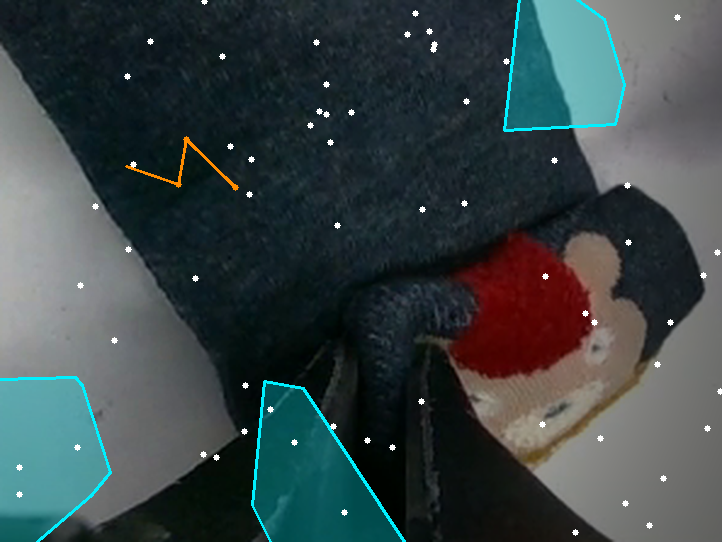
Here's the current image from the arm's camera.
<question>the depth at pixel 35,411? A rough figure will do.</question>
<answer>~5 inches</answer>
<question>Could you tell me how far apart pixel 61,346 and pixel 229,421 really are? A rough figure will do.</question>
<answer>~1 inch</answer>
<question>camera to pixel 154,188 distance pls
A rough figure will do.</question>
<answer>~5 inches</answer>
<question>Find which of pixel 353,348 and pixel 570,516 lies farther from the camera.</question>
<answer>pixel 353,348</answer>
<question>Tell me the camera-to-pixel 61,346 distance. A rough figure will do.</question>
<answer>~5 inches</answer>
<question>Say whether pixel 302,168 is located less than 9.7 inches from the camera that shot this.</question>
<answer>yep</answer>
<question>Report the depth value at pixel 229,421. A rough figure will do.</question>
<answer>~6 inches</answer>
